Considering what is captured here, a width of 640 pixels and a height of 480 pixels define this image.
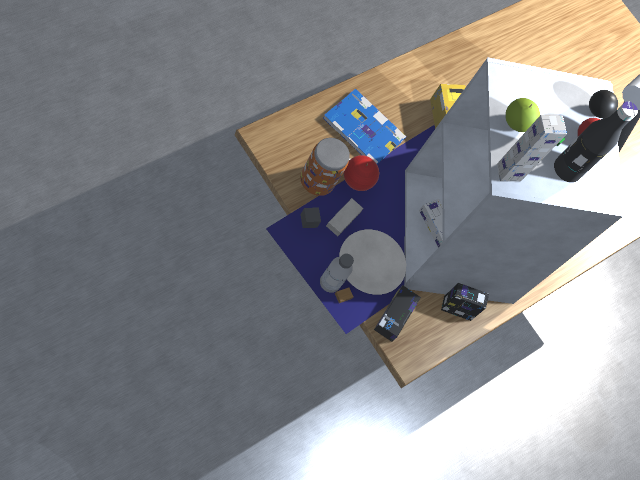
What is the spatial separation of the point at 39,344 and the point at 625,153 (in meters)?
1.678

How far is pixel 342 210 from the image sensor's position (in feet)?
7.821

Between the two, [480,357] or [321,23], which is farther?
[321,23]

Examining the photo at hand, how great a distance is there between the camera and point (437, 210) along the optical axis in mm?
2424

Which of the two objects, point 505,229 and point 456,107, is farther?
point 456,107

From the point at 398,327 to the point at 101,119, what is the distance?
4.503 ft

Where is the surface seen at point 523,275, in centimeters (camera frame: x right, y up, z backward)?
(45.0, -7.9, -227.3)

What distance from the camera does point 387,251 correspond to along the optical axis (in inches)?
94.11

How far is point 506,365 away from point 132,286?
118.2cm

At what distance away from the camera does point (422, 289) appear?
2.372 metres

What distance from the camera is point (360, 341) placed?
3.127m

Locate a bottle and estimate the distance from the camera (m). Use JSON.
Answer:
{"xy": [337, 273], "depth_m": 2.231}

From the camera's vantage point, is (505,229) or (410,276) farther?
(410,276)

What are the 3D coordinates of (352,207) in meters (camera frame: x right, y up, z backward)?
(0.076, 0.076, -2.394)

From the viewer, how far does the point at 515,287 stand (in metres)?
2.338

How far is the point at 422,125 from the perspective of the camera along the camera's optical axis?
2.567 metres

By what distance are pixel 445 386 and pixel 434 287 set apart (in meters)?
0.861

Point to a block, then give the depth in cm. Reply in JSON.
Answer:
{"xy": [344, 217], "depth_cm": 237.8}

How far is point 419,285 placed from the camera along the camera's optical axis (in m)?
2.351
